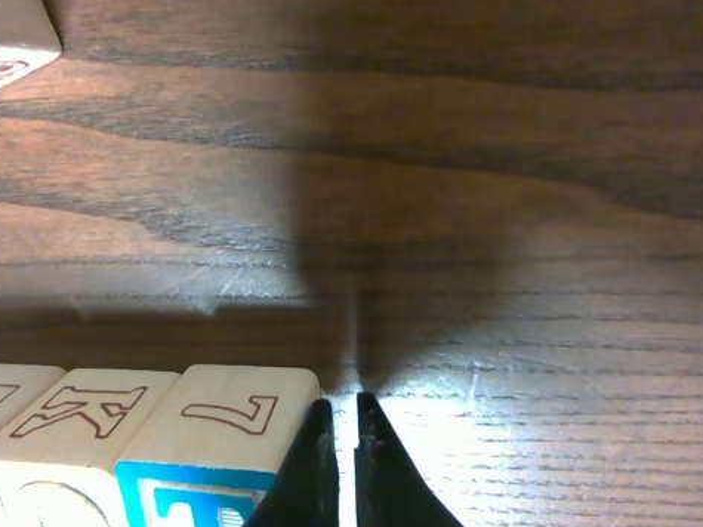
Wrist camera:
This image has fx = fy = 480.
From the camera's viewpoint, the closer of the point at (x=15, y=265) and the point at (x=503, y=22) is the point at (x=503, y=22).
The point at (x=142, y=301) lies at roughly 4.0 in from the camera.
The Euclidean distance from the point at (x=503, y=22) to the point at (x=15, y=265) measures 4.3 in.
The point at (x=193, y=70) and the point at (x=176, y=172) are 0.8 in apart.
